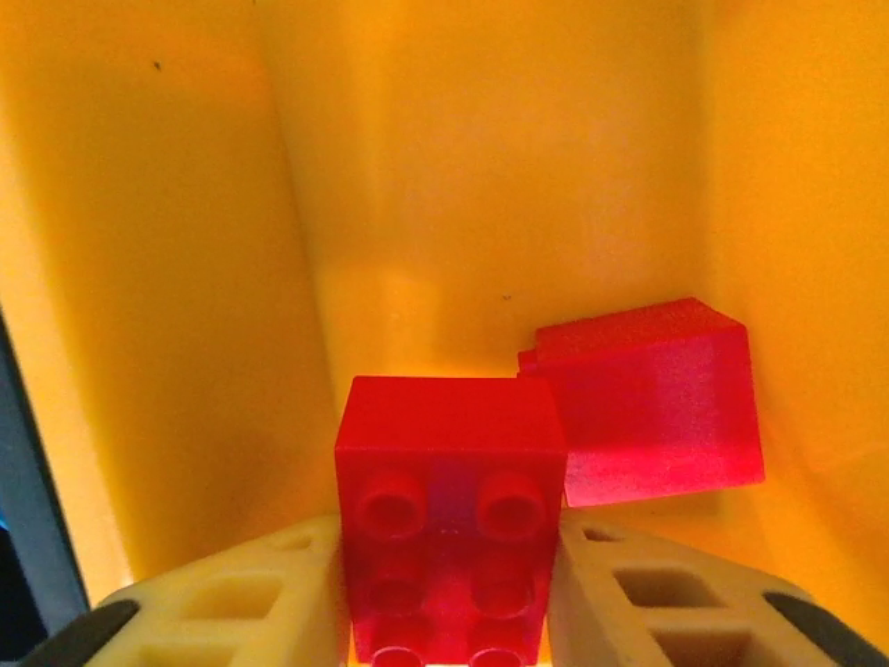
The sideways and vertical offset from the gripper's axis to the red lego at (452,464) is 0.1 cm to the right and 2.2 cm up.
